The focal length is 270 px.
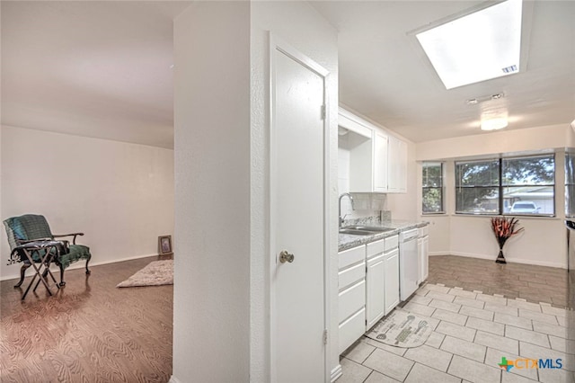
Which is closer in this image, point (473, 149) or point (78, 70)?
point (78, 70)

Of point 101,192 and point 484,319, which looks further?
point 101,192

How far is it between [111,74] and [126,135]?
2.75 m

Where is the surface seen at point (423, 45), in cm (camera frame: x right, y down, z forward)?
(105, -113, 206)

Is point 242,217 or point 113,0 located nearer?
point 242,217

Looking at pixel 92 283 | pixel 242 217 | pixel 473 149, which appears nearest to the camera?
pixel 242 217

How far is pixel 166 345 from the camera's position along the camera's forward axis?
2.26 m

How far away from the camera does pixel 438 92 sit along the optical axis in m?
2.94

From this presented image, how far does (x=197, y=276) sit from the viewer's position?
154 centimetres

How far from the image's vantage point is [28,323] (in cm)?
265

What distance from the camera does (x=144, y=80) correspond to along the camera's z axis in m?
2.64

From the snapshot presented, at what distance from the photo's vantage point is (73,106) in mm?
3344

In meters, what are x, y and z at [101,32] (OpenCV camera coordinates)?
(-1.30, -1.11, 1.87)

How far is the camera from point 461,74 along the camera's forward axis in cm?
265

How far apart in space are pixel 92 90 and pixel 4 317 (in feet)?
8.35

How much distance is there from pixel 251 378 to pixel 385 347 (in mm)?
1476

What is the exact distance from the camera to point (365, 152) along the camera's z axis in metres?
3.36

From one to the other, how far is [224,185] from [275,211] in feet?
0.99

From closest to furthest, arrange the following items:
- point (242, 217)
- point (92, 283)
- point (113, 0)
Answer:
point (242, 217), point (113, 0), point (92, 283)

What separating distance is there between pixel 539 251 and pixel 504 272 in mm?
1108

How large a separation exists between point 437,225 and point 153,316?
5502mm

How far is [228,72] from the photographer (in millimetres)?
1369

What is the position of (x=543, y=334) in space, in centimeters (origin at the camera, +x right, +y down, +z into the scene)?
(233, 130, 242)
